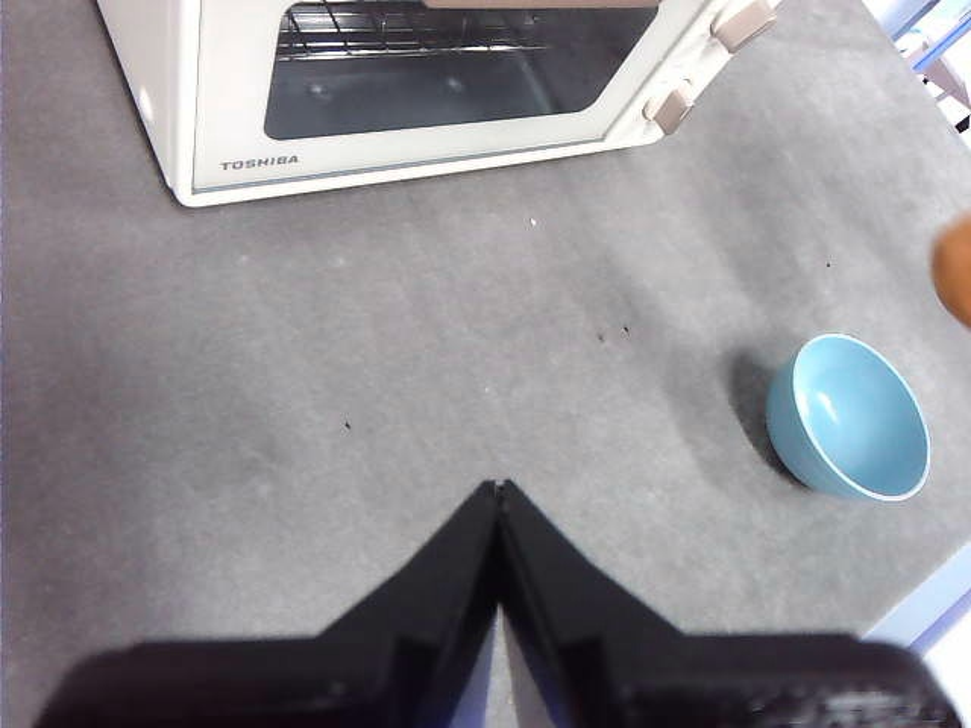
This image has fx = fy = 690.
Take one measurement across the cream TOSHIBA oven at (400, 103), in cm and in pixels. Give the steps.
Actual size: about 34.7 cm
Edges: (137, 103), (692, 103)
Size in the image = 692 - 137 = 555 px
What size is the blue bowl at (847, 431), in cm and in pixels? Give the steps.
Actual size: about 11.8 cm
Edges: (787, 364), (915, 492)
Size in the image = sqrt((915 - 787)^2 + (492 - 364)^2) = 181 px
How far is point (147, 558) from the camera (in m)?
0.32
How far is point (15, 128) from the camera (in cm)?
37.4
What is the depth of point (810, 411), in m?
0.53
